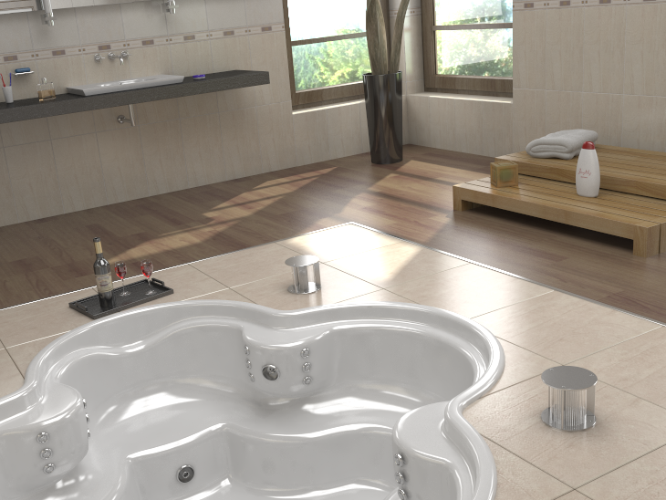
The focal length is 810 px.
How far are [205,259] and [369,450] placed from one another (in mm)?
1430

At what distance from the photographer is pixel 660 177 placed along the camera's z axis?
4.08 meters

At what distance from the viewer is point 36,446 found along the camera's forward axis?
8.68 ft

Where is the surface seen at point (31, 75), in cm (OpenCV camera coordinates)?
(-191, -111, 507)

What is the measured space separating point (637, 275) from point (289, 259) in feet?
4.78

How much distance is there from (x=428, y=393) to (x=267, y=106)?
11.0ft

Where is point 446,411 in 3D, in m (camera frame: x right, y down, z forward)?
(0.33, 0.48, 2.40)

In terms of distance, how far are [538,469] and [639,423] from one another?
1.25 ft

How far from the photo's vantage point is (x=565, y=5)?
513 cm

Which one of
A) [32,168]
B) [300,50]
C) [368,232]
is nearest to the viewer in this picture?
[368,232]

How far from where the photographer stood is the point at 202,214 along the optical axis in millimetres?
5024

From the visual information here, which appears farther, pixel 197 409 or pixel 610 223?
pixel 610 223

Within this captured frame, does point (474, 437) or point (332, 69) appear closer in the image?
point (474, 437)

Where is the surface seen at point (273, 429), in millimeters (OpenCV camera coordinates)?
(-238, 713, 3190)

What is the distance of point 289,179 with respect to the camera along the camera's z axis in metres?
5.83

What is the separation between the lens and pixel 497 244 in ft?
13.1

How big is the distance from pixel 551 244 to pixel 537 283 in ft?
1.83

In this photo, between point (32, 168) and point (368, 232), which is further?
point (32, 168)

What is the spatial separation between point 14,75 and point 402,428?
3695mm

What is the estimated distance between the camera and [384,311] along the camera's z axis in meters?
3.27

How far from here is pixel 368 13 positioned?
5726mm

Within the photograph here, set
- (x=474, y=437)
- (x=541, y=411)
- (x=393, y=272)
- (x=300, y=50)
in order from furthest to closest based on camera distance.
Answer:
(x=300, y=50) > (x=393, y=272) > (x=541, y=411) > (x=474, y=437)

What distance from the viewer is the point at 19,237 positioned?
191 inches
